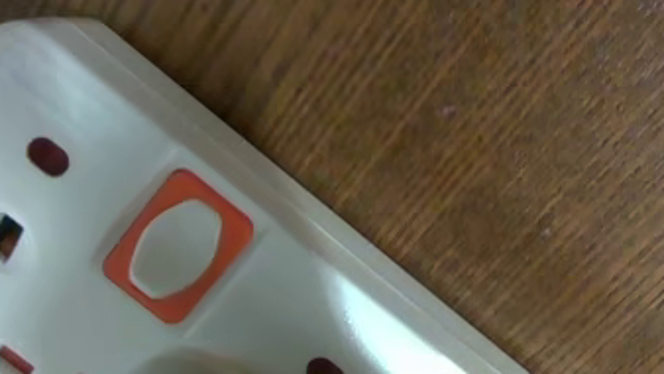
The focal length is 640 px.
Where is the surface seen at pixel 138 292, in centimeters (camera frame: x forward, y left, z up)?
(11.0, 3.1, -1.8)

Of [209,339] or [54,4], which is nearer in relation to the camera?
[209,339]

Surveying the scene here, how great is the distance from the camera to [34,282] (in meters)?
0.12

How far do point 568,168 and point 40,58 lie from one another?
0.09 meters

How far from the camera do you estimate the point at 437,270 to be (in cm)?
12.1

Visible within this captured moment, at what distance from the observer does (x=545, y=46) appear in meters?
0.11

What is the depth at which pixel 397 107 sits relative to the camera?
0.12 m

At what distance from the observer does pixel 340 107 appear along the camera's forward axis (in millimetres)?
119

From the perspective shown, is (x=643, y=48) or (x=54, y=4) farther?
(x=54, y=4)

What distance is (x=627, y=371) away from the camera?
0.377ft

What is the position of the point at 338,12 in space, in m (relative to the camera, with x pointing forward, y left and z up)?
(0.115, -0.002, 0.030)

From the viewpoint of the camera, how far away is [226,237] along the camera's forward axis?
0.344 feet

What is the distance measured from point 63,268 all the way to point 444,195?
0.07 metres

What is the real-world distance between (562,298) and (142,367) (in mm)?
74

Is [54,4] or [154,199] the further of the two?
[54,4]

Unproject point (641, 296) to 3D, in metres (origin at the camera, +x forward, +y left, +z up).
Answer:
(0.111, -0.058, -0.020)

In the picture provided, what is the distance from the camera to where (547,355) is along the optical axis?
0.12m

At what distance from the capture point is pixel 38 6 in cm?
13.1

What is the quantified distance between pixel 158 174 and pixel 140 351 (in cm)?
3.1

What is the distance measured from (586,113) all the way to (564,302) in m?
0.04

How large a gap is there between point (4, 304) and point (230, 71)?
5.6cm
